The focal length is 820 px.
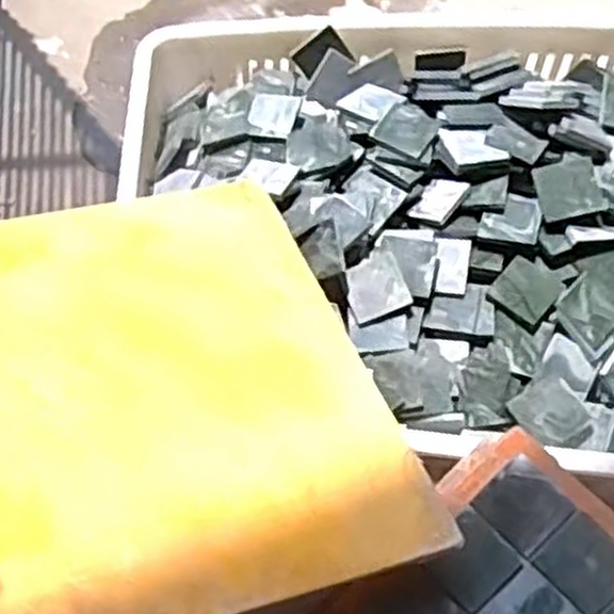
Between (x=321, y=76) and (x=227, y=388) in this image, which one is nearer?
(x=227, y=388)

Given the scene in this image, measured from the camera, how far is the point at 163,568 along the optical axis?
0.424 m

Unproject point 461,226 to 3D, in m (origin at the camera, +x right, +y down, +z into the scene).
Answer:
(0.132, -0.068, 0.748)

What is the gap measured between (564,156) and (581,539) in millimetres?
375

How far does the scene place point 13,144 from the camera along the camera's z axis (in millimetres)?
1004

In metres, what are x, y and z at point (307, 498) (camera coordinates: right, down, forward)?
(0.000, 0.112, 0.472)

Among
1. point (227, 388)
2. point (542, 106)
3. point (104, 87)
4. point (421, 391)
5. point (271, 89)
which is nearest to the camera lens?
point (227, 388)

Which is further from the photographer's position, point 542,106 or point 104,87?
point 104,87

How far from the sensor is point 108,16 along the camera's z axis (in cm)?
109.9

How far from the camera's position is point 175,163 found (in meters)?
0.799

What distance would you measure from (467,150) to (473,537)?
0.368 meters

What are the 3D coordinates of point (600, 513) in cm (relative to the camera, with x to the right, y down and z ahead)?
(18.8, 13.4, 54.4)

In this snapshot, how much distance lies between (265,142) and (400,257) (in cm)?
19.1

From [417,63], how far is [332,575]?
564 millimetres

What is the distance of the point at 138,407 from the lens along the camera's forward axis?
1.630ft

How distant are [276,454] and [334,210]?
0.299 m

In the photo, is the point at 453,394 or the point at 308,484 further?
the point at 453,394

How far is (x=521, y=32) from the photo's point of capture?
0.837m

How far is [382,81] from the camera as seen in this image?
849 mm

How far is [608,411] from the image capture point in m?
0.694

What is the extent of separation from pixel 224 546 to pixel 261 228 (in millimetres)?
260

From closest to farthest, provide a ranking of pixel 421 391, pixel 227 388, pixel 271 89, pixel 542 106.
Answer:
pixel 227 388 < pixel 421 391 < pixel 542 106 < pixel 271 89

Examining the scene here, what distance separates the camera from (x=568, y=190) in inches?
29.49
